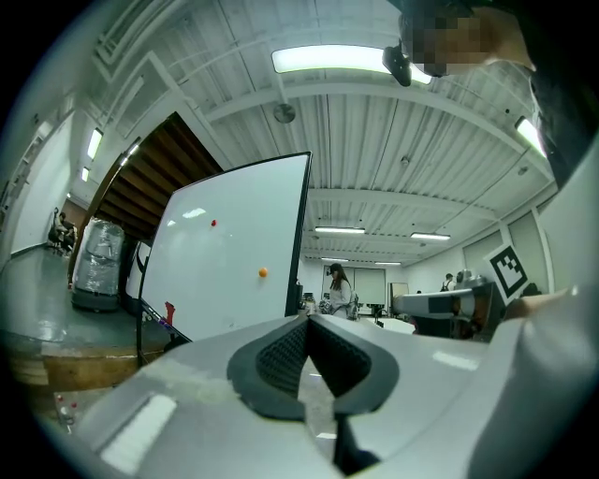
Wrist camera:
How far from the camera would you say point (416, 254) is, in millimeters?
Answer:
Roughly 4420 mm
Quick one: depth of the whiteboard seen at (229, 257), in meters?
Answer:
Roughly 0.494 m
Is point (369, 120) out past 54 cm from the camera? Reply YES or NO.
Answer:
YES
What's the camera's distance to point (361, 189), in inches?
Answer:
Roughly 90.0 in
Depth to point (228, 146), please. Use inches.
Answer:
Roughly 62.7 in
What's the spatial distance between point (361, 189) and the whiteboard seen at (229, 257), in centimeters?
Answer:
Roughly 242.1 cm
